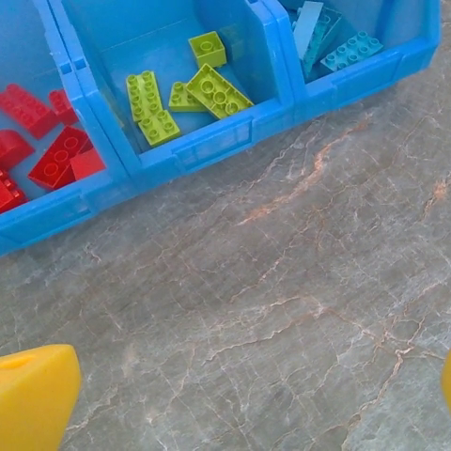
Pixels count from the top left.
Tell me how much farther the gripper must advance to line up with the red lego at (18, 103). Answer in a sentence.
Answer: The remaining forward travel before the fingers are even with the red lego at (18, 103) is 0.328 m.
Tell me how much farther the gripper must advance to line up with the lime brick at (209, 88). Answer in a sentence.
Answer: The remaining forward travel before the fingers are even with the lime brick at (209, 88) is 0.318 m.
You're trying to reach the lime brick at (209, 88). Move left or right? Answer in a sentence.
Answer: The side of the gripper that the lime brick at (209, 88) is on is the left.
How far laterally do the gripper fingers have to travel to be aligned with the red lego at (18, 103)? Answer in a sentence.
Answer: Taken left-right from the claw, the red lego at (18, 103) is located 0.254 m to the left.
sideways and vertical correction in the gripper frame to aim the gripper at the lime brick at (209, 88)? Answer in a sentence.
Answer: Aligning the claw with the lime brick at (209, 88) in the gripper frame takes 0.050 m to the left and 0.036 m up.
